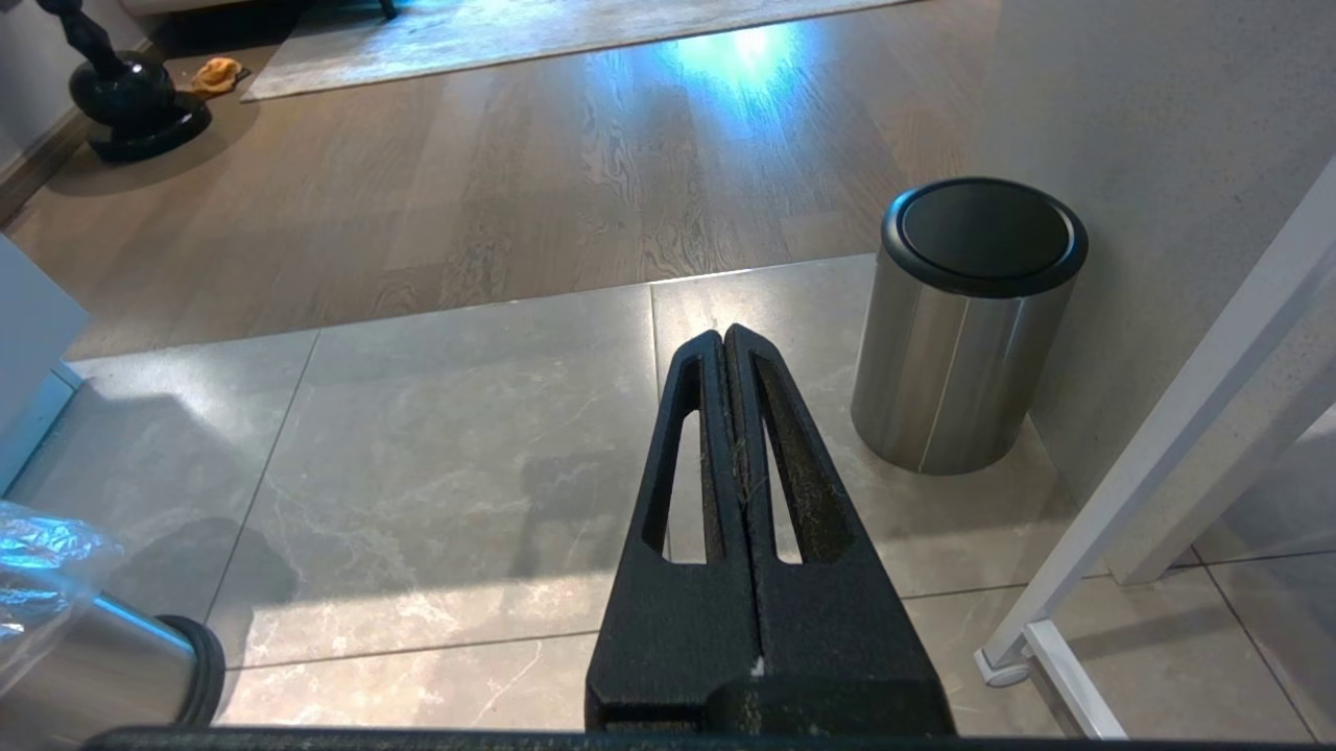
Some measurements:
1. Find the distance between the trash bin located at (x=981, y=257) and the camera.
66.5 centimetres.
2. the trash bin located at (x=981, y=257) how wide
19.6 centimetres.
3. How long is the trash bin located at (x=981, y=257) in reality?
35.3 centimetres.
